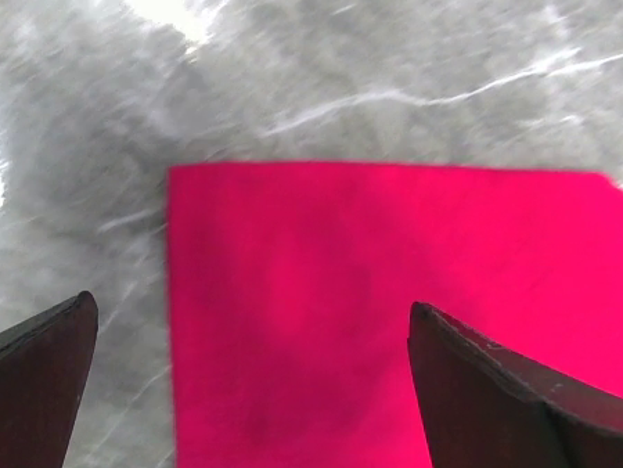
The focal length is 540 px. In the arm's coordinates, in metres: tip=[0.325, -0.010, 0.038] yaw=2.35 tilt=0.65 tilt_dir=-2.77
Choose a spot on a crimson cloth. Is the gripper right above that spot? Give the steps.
Crimson cloth: pixel (303, 261)
Where the gripper would land: (230, 279)
Error right in the image ≈ 0.025 m
Error up in the image ≈ 0.004 m
Image right, in the arm's axes = (cos(yaw), sin(yaw)) = (cos(2.35), sin(2.35)) = (-0.703, 0.711)
Image up, in the arm's axes = (-sin(yaw), cos(yaw)) = (-0.711, -0.703)
Move = error right · image right + error up · image up = 0.025 · (-0.703, 0.711) + 0.004 · (-0.711, -0.703) = (-0.020, 0.015) m
Goal = tip + move = (0.325, -0.010) + (-0.020, 0.015) = (0.305, 0.005) m
Distance to move = √((-0.020)² + 0.015²) = 0.025 m
Lined up (within 0.02 m)? 0.025 ≥ 0.02, so no
